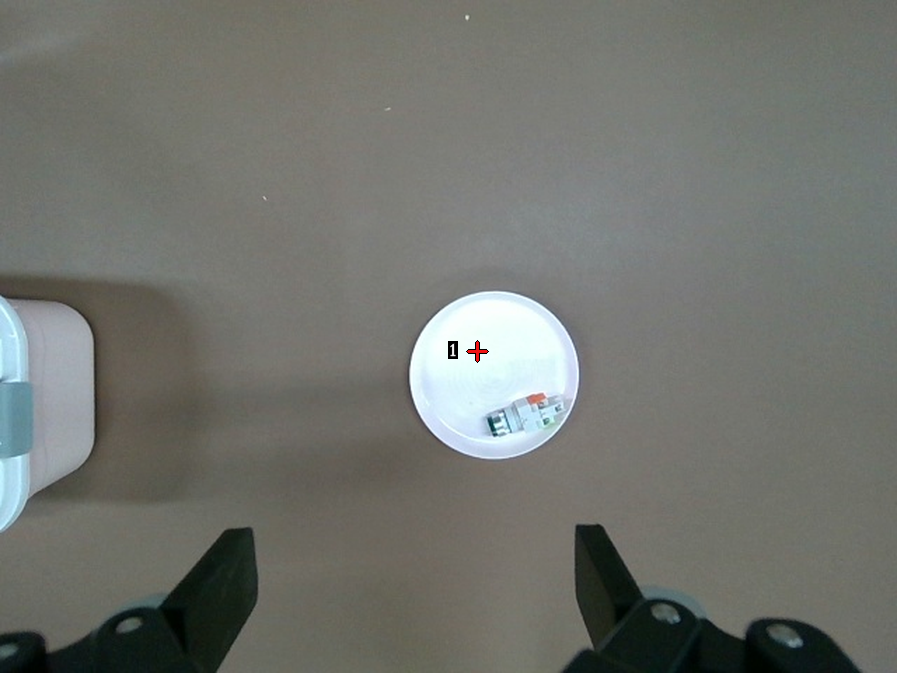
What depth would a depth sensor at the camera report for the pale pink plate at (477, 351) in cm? 60.3 cm.
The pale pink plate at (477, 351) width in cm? 18.6 cm.
